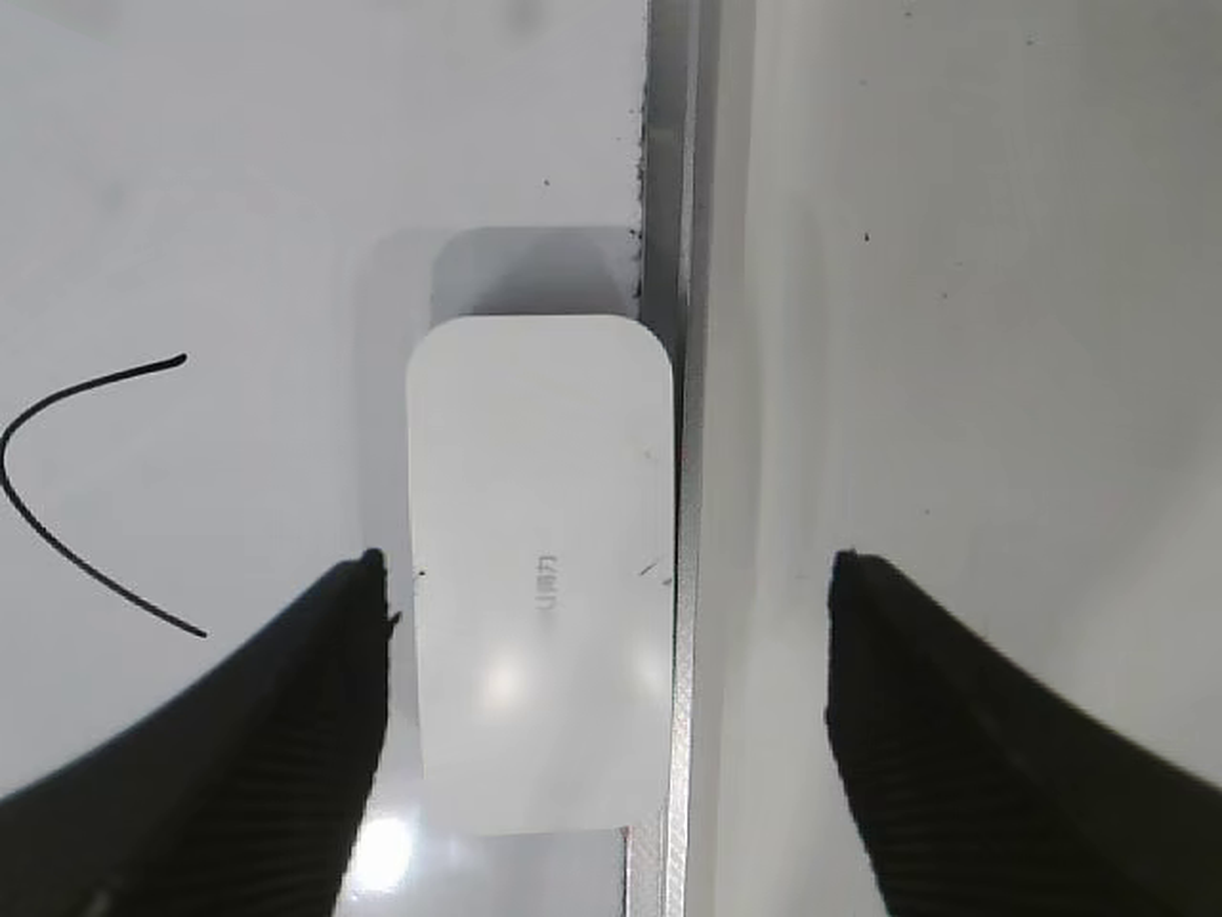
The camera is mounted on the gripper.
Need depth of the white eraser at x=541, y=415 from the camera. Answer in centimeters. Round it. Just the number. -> 23
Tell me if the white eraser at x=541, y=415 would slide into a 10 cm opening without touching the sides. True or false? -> True.
